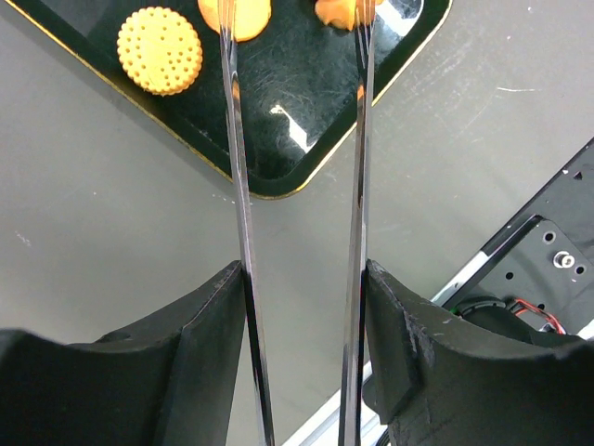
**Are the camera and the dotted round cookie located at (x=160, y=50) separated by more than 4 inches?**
yes

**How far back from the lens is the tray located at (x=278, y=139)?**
~9.5 inches

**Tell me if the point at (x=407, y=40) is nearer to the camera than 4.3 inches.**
no

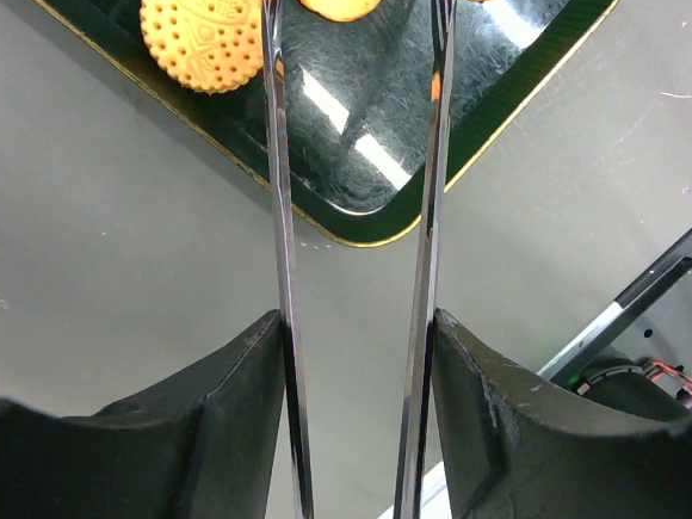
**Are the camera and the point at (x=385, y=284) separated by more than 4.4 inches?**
yes

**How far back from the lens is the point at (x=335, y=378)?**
~10.3 inches

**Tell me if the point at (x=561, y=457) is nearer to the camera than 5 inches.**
yes

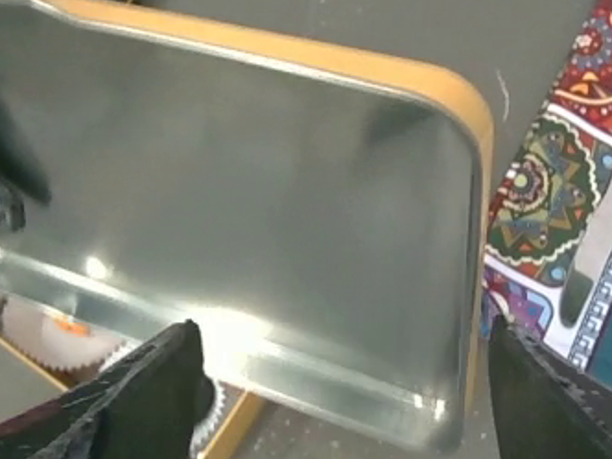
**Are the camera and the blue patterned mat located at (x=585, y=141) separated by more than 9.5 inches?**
yes

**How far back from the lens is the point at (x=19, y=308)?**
~19.1 inches

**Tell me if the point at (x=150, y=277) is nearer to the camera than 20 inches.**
yes

